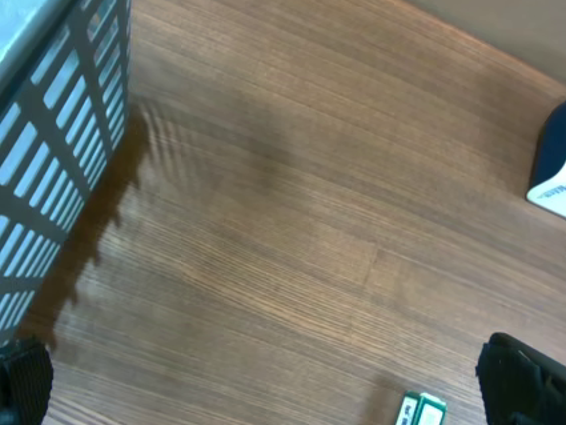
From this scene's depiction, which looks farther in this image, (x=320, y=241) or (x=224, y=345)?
(x=320, y=241)

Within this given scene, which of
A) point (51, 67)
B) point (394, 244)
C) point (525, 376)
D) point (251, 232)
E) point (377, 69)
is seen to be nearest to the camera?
point (525, 376)

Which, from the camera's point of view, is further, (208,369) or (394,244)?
(394,244)

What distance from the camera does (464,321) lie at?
424 mm

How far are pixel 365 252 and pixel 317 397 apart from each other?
137 millimetres

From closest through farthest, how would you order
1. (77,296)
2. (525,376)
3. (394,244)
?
(525,376) → (77,296) → (394,244)

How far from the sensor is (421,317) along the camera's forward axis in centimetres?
41.5

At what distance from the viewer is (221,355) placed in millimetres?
367

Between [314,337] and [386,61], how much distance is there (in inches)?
11.65

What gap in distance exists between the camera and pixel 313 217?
0.410 m

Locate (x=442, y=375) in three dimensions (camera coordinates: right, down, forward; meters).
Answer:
(0.148, 0.151, 0.408)

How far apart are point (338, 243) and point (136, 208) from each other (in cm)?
18.7

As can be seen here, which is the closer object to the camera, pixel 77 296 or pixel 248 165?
pixel 77 296

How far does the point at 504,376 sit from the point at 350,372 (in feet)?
1.054

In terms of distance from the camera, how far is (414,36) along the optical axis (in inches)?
18.91

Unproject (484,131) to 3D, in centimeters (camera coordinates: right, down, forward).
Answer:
(21.8, -8.8, 47.5)

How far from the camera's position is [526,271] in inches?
17.77

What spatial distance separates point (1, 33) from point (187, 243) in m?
0.282

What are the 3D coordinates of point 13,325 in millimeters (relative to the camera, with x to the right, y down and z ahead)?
(-184, 78, 289)

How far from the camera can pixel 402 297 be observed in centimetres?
41.5

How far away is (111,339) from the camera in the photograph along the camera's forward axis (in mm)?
349

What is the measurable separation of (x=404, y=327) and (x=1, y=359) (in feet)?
1.239

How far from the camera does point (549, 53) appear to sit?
1.614 feet
